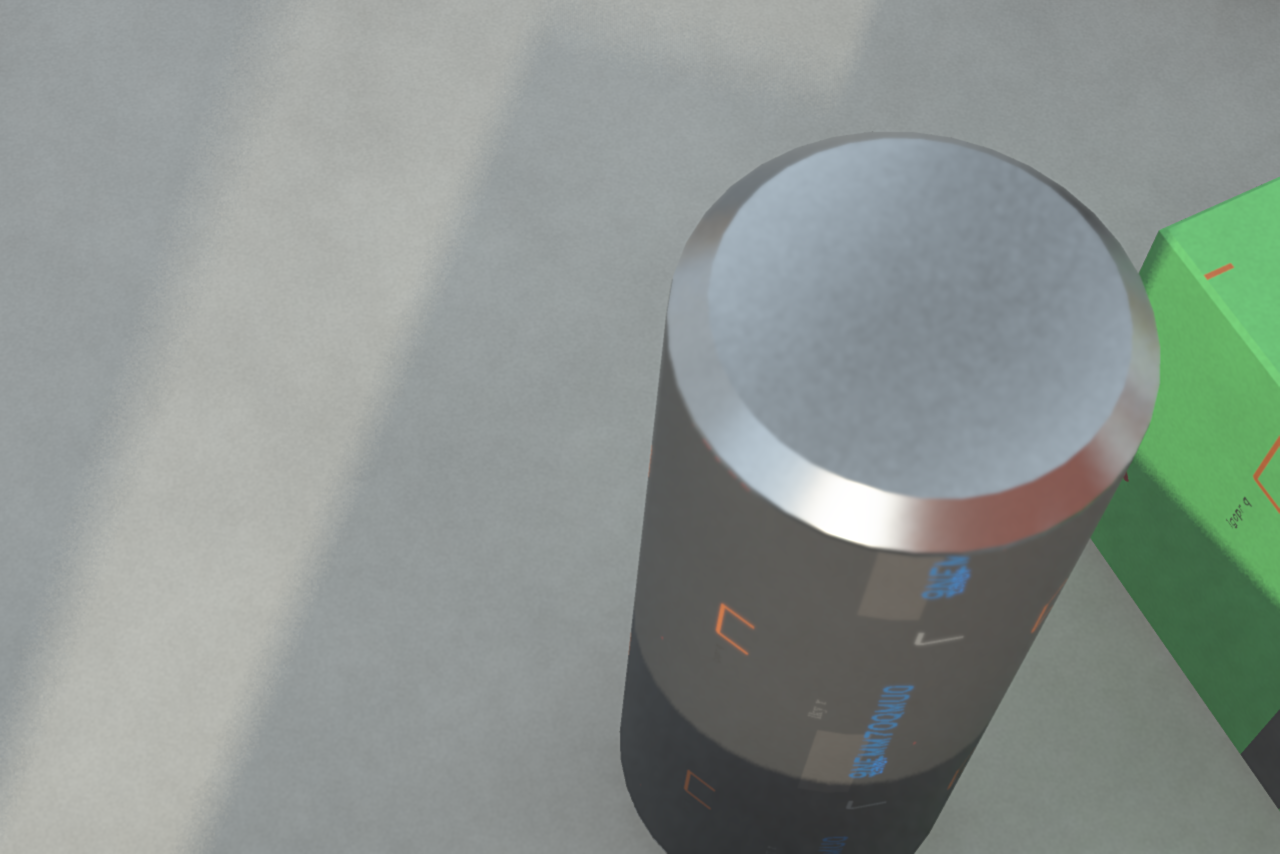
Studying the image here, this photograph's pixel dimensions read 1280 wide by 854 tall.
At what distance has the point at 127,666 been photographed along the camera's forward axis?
1.099 feet

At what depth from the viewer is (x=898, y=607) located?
8.60 inches

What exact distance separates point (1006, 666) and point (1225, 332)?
70 mm

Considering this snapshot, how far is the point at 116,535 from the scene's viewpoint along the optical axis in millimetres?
347

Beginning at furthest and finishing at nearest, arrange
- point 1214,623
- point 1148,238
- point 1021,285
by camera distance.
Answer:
point 1148,238 > point 1214,623 > point 1021,285

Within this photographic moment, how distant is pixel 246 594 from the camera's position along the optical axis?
342mm

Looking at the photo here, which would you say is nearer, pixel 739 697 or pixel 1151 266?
pixel 739 697

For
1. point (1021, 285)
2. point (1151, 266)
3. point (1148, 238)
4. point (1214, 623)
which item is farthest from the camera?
point (1148, 238)

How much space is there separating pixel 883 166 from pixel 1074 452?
3.9 cm

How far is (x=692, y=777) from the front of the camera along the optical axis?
11.23 inches

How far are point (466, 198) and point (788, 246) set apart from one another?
173mm

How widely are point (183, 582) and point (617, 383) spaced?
0.08 metres

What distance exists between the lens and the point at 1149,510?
13.04 inches

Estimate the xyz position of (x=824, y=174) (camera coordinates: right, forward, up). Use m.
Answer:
(0.020, 0.224, 0.028)

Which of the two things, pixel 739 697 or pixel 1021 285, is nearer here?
pixel 1021 285

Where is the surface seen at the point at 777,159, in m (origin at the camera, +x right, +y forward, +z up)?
(0.015, 0.229, 0.030)

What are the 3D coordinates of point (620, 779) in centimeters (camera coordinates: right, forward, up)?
(-0.3, 33.0, -5.7)

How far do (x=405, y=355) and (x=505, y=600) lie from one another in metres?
0.05

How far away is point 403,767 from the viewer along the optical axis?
1.079 ft

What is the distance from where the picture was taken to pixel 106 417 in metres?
0.36

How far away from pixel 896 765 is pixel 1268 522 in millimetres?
75

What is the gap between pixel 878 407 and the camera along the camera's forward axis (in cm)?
21.0

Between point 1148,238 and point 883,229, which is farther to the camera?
point 1148,238
